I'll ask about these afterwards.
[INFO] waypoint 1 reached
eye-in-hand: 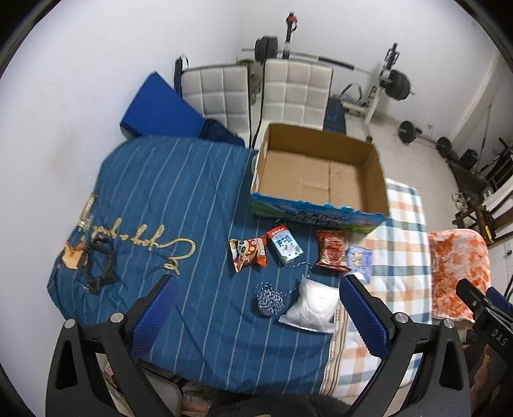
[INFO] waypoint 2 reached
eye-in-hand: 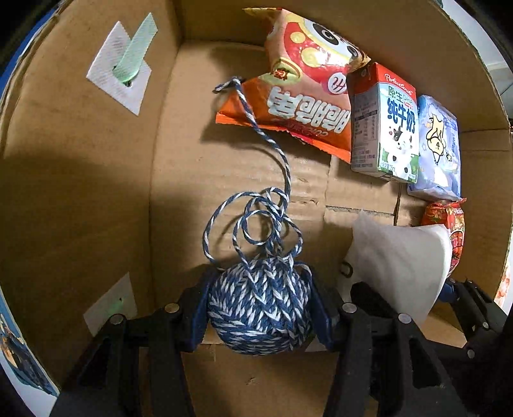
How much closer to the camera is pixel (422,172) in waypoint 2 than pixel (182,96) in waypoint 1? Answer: 69.4 centimetres
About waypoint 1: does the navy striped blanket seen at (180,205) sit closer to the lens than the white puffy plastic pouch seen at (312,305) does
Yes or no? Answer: no
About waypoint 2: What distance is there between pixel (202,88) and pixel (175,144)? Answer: 4.4 centimetres
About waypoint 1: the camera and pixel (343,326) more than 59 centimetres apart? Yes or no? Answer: no
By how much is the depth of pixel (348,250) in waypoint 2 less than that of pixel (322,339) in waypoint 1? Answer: 22.7 centimetres
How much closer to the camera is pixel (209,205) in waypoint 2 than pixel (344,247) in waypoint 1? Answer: 33.2 centimetres
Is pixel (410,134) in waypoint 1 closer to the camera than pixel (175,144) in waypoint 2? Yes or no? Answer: no
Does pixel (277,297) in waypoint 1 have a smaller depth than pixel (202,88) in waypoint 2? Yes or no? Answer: no
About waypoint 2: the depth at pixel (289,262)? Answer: 10.5 centimetres
